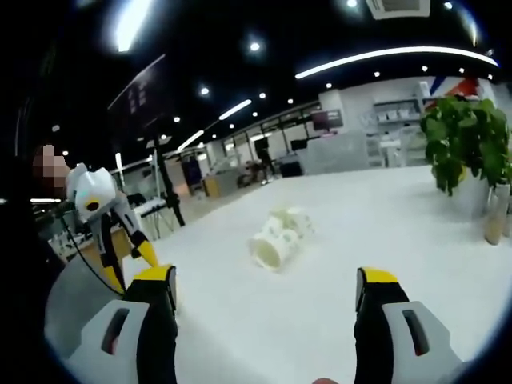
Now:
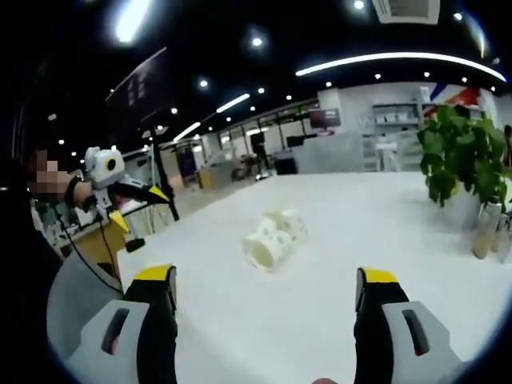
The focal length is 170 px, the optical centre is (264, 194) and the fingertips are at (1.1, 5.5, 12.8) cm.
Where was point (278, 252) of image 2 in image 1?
[284, 251]
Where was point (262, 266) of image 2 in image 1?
[269, 266]
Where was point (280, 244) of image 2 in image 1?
[287, 242]
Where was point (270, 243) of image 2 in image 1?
[276, 242]
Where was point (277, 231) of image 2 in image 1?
[283, 230]
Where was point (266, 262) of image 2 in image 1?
[273, 261]
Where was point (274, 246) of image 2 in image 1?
[280, 245]
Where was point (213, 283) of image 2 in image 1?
[217, 285]
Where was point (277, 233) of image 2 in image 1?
[283, 231]
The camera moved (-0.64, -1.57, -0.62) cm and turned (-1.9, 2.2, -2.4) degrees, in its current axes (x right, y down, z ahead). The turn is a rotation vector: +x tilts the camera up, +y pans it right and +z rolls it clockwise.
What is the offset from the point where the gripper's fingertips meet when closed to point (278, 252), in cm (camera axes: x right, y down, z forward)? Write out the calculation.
In image 1: (284, 251)
Lens distortion: small
With the camera's turn undone = (284, 251) rotated by (1.9, -2.2, 2.4) degrees = (275, 245)
Shift in y = 245 − 252 = -7 px, too small to triangulate
Depth by eye ≈ 32.1 cm
Right of the camera ≈ 2.7 cm
Down from the camera ≈ 11.5 cm
From the fingertips = (right, down, depth) − fingertips = (2.7, 11.5, 32.1) − (1.1, 5.5, 12.8) = (1.6, 6.0, 19.3) cm
Would closing now pinch that exact spot? no
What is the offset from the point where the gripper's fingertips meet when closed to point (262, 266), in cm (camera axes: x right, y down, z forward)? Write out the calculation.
In image 1: (269, 266)
Lens distortion: small
With the camera's turn undone = (269, 266) rotated by (1.9, -2.2, 2.4) degrees = (260, 259)
Shift in y = 259 − 266 = -7 px, too small to triangulate
Depth by eye ≈ 34.7 cm
Right of the camera ≈ -0.3 cm
Down from the camera ≈ 15.5 cm
From the fingertips = (right, down, depth) − fingertips = (-0.3, 15.5, 34.7) − (1.1, 5.5, 12.8) = (-1.4, 10.0, 21.9) cm
Would closing now pinch that exact spot? no
